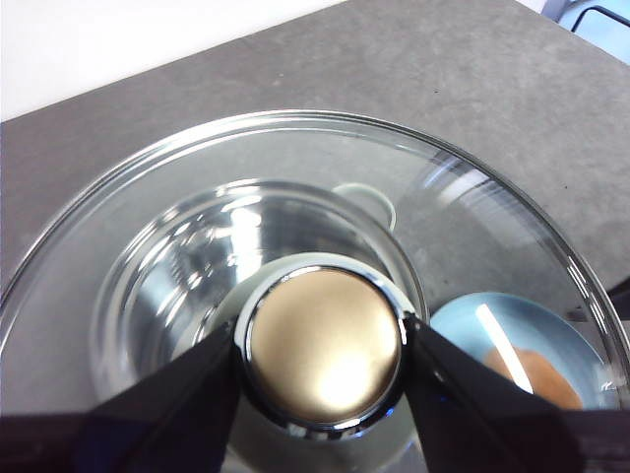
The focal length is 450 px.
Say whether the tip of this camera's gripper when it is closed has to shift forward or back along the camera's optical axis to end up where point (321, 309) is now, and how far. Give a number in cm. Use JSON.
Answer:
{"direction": "back", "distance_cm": 2.1}

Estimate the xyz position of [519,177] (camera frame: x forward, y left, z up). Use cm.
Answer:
(62.6, -27.5, 8.2)

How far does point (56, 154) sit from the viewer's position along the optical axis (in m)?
0.589

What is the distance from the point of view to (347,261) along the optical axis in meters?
0.119

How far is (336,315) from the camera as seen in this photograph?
0.364 ft

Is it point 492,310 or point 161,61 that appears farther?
point 161,61

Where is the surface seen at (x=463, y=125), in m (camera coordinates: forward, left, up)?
(0.682, -0.214, 0.169)

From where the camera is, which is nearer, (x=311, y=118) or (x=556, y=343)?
(x=311, y=118)

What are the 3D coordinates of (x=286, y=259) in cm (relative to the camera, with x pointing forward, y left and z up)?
(12.1, 1.0, -0.6)

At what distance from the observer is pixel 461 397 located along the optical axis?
0.278 ft

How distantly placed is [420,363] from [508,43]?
880 millimetres

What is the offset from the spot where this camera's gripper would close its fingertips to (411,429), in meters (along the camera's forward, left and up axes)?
(0.003, -0.027, -0.031)

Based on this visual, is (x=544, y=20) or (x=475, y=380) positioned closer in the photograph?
(x=475, y=380)

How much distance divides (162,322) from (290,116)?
12.4 centimetres

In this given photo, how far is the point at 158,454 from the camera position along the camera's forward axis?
7.4cm

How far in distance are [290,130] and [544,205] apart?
1.553 ft

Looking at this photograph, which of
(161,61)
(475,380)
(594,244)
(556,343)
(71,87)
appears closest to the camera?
(475,380)

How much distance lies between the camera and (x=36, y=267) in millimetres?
197

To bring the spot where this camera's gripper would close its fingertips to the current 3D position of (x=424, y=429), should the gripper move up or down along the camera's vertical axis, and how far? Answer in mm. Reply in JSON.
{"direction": "down", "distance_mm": 18}

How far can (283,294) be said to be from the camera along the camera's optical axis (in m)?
0.113

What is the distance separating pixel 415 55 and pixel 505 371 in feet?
1.845

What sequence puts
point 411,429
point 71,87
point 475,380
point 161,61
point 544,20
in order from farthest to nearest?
1. point 544,20
2. point 161,61
3. point 71,87
4. point 411,429
5. point 475,380

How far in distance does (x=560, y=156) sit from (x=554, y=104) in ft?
0.400

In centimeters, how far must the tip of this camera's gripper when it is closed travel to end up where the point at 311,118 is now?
14.1

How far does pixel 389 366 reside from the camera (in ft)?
0.353

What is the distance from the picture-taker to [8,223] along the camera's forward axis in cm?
52.4

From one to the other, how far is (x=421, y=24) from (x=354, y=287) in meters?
0.860
